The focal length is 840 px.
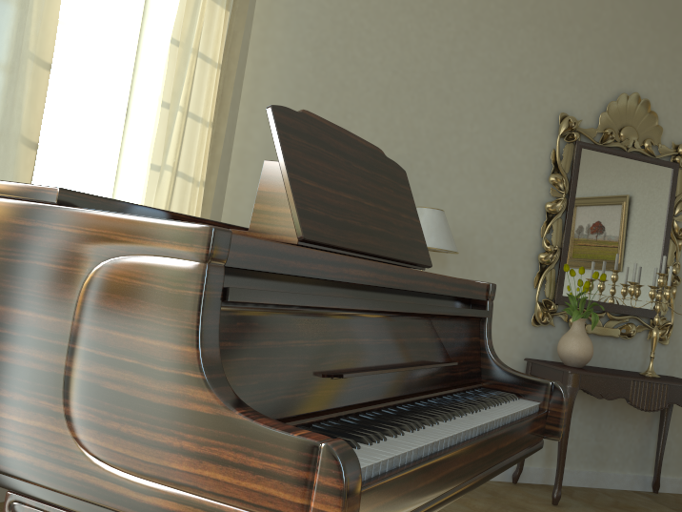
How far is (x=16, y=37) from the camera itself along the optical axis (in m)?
2.95

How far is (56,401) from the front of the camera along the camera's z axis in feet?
4.02

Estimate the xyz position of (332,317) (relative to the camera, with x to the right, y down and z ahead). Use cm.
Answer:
(-1, 11, 155)

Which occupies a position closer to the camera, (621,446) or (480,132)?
(480,132)

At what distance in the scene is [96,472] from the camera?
1.18 metres

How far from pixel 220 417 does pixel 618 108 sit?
4.96m

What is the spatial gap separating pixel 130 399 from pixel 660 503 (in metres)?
4.94

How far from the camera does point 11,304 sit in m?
1.27

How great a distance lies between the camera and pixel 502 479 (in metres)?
5.28

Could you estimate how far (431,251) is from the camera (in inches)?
193

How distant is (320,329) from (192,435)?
43 cm

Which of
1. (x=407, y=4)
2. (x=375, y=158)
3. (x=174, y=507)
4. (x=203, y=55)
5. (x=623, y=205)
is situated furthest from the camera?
(x=623, y=205)

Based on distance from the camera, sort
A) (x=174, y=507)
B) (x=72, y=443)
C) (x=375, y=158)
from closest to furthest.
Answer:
(x=174, y=507) → (x=72, y=443) → (x=375, y=158)

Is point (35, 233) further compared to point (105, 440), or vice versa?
point (35, 233)

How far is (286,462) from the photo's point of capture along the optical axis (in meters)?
1.06

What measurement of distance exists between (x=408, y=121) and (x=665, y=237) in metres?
1.96

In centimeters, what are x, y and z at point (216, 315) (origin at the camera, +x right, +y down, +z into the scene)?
(-17, 8, 116)

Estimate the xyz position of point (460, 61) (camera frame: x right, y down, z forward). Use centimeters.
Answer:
(73, -119, 512)

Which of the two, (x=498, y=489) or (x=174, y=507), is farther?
(x=498, y=489)

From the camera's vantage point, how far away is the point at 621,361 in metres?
5.58

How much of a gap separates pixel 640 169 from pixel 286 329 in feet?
15.3

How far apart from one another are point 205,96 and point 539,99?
7.55 feet

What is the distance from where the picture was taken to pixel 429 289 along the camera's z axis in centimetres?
198
